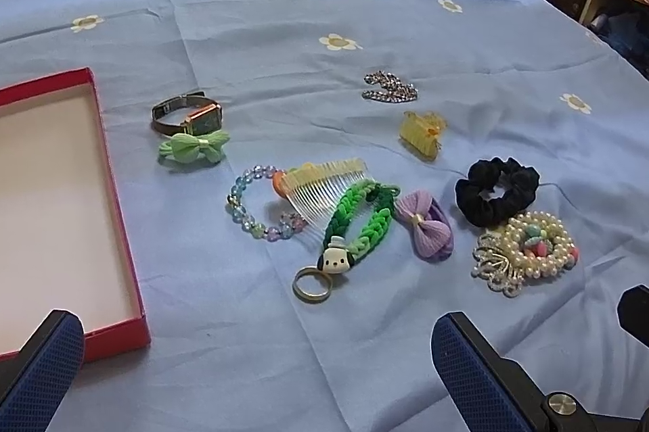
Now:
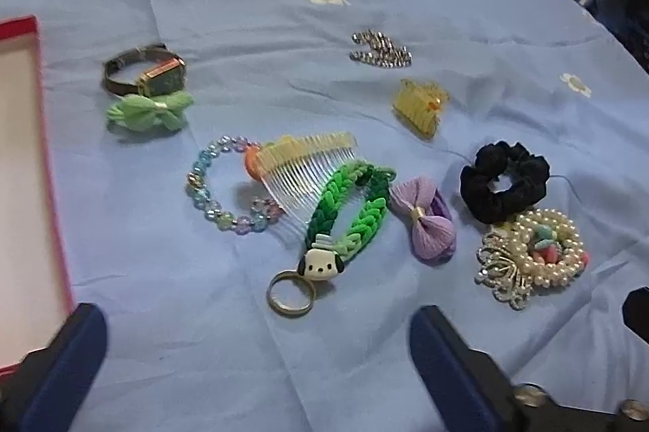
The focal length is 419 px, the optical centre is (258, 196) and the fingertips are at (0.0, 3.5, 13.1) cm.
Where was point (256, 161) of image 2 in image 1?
[281, 182]
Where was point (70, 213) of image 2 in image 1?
[133, 229]
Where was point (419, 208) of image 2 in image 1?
[418, 215]
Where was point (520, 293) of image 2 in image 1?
[513, 283]
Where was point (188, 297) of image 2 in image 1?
[229, 290]
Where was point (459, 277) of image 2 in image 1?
[457, 272]
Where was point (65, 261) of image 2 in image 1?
[132, 265]
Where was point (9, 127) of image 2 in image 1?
[75, 162]
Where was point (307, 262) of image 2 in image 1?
[324, 259]
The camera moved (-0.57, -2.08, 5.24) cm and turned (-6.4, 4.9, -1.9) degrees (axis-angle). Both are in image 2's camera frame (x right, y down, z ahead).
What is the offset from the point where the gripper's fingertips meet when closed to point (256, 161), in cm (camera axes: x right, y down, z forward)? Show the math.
In image 1: (281, 182)
Lens distortion: small
With the camera's turn undone = (281, 182) rotated by (6.4, -4.9, 1.9) degrees = (246, 135)
Shift in y = 135 - 161 = -26 px
Pixels from centre = 135 - 196 = -61 px
Depth = (focal length * move down - pixels from centre * move ahead) / shift = (419 * (-2.08) - (-61) * 5.24) / (-26) = (-871.52 - (-319.64)) / (-26) = -551.88 / (-26) = 21.2 cm
Right of the camera = (x - centre x) * depth / focal length = (256 - 258) * 21.2 / 419 = -0.1 cm
Down from the camera = (y - centre y) * depth / focal length = (161 - 196) * 21.2 / 419 = -1.8 cm
From the fingertips = (right, down, depth) - fingertips = (-0.1, -1.8, 21.2) - (0.0, 3.5, 13.1) = (-0.1, -5.3, 8.1) cm
Between the fingers? no
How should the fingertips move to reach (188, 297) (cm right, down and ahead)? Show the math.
In image 1: (229, 290)
Lens distortion: small
With the camera's turn undone = (229, 290) rotated by (6.4, -4.9, 1.9) degrees = (191, 241)
Shift in y = 241 - 297 = -56 px
Pixels from centre = 241 - 196 = 45 px
Depth = (focal length * move down - pixels from centre * move ahead) / shift = (419 * (-2.08) - 45 * 5.24) / (-56) = (-871.52 - 235.8) / (-56) = -1107.32 / (-56) = 19.8 cm
Right of the camera: about -3.4 cm
Down from the camera: about 4.9 cm
From the fingertips = (right, down, depth) - fingertips = (-3.4, 4.9, 19.8) - (0.0, 3.5, 13.1) = (-3.4, 1.4, 6.7) cm
Between the fingers? no
